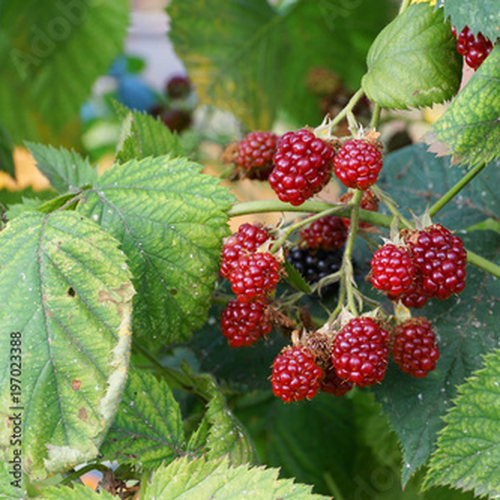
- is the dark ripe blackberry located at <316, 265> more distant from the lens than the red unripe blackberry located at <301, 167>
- yes
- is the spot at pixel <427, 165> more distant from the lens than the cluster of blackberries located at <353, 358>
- yes
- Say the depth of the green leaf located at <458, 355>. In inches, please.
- Looks like 12.7 in.
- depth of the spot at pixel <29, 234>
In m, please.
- I'd estimate 0.292 m.
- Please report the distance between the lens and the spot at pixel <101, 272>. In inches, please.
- 11.3 in.
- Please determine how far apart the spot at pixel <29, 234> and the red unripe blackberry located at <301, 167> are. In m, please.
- About 0.074 m apart.
